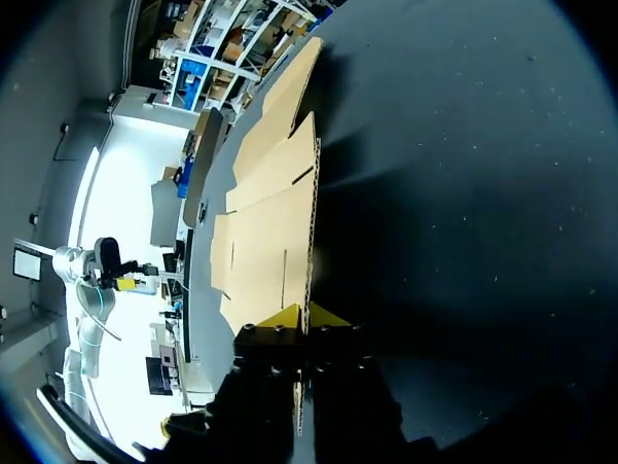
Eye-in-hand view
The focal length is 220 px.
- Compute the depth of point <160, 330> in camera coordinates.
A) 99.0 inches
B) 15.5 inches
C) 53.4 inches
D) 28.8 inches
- A) 99.0 inches
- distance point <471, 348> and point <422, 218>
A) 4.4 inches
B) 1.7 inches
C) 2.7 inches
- C) 2.7 inches
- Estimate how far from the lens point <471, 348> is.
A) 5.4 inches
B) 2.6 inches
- B) 2.6 inches
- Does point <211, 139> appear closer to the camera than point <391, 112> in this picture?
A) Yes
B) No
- B) No
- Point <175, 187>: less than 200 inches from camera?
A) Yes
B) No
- A) Yes
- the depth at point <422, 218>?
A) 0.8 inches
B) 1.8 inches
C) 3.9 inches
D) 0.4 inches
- C) 3.9 inches
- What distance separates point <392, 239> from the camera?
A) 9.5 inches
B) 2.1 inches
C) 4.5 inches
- C) 4.5 inches
